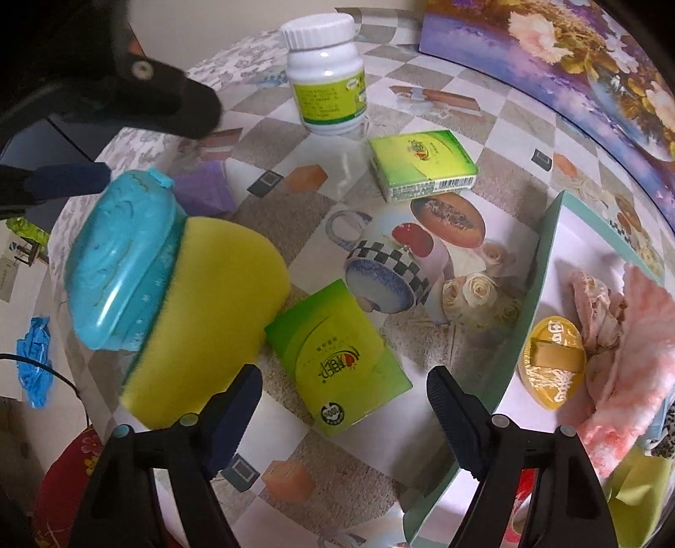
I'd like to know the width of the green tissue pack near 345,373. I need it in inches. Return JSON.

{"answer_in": 1.8}

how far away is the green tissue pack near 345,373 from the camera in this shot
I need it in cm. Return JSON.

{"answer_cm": 11.3}

